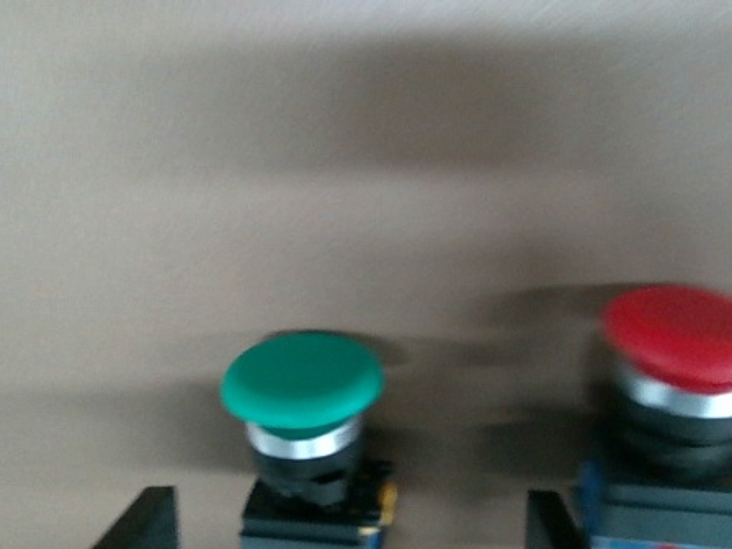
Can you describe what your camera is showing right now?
I see a green and a red mushroom-shaped push button, each with a silvery collar and a dark base, against a plain beige surface, with dark gripper fingers at the bottom edge.
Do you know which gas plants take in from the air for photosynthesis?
Carbon dioxide
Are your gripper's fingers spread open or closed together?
Spread open
How far away from the viewer does the red button located at 696,394 sit? Reply in plain English.
The red button located at 696,394 sits 12.9 cm from the camera.
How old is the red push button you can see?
I can't tell how old the red push button is from a photo.
